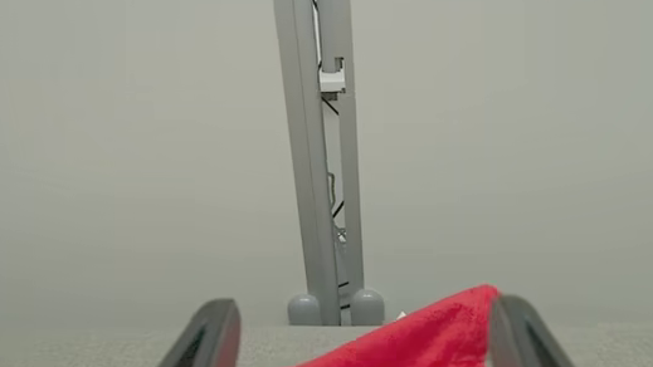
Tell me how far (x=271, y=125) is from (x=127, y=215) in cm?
19.3

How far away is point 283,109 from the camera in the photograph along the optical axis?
2.059 feet

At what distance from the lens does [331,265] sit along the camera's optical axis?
0.688 metres

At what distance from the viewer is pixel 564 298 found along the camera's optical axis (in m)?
0.667

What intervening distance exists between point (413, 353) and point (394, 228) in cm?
33.6

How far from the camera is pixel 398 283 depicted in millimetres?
691

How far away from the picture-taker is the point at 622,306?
66.0 cm

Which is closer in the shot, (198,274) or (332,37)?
(332,37)

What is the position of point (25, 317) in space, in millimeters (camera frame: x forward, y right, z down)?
(752, -359, 161)

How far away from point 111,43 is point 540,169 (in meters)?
0.441

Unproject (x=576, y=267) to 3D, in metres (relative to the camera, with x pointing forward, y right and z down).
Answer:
(0.652, 0.266, 0.089)

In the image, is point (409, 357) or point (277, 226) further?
point (277, 226)

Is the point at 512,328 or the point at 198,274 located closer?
the point at 512,328

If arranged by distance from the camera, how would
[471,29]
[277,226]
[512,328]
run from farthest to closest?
1. [277,226]
2. [471,29]
3. [512,328]

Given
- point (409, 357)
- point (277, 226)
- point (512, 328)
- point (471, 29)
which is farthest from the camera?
point (277, 226)

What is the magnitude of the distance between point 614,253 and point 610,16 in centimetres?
24.3

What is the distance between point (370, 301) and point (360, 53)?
273 mm

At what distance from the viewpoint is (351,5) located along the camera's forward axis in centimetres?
59.1

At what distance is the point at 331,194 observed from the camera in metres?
0.663

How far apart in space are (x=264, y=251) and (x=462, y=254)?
0.706 feet

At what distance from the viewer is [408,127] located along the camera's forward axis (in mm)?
625

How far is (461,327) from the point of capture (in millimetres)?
350

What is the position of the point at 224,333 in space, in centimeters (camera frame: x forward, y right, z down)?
(9.9, -1.6, 2.4)
